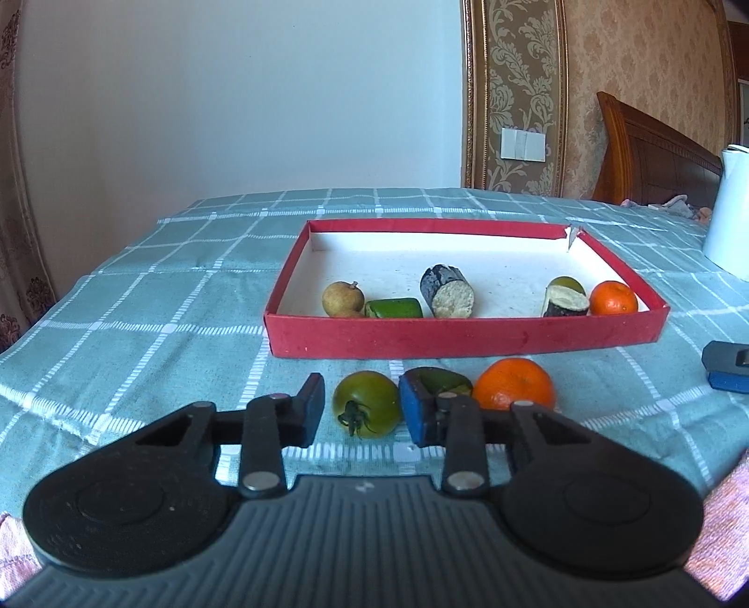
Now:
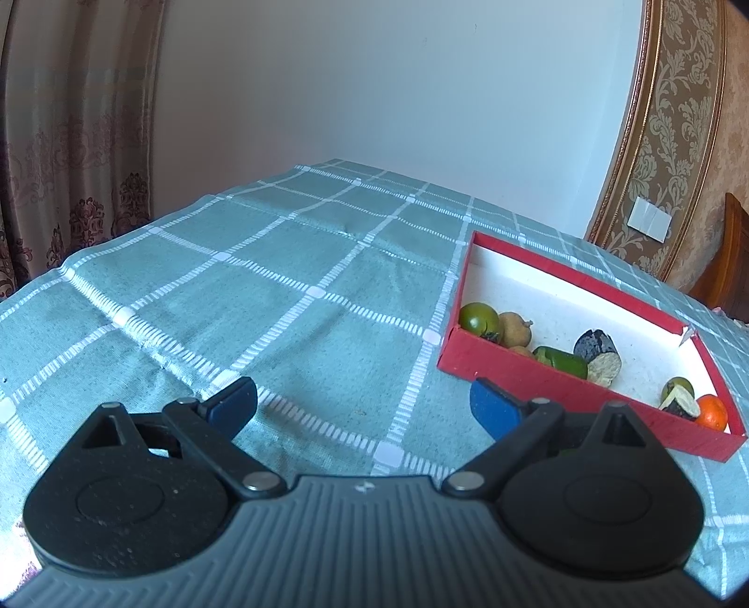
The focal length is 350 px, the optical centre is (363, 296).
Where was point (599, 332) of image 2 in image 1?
[438, 267]
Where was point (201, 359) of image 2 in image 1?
[83, 412]
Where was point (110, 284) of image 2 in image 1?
[16, 379]
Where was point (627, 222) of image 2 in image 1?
[501, 155]
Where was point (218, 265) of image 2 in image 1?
[93, 334]
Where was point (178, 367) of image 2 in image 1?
[69, 424]
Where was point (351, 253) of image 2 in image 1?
[201, 283]
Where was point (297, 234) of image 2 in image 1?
[155, 283]
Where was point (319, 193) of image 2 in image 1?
[178, 239]
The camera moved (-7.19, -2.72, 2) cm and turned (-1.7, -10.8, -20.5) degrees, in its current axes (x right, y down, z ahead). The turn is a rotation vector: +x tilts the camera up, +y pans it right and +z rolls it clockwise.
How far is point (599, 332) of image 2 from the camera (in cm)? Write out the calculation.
In image 1: (438, 267)
Lens distortion: too large to triangulate
Depth ≈ 22.1 cm
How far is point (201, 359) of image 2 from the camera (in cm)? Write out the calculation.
In image 1: (83, 412)
Lens distortion: too large to triangulate
Depth ≈ 17.7 cm
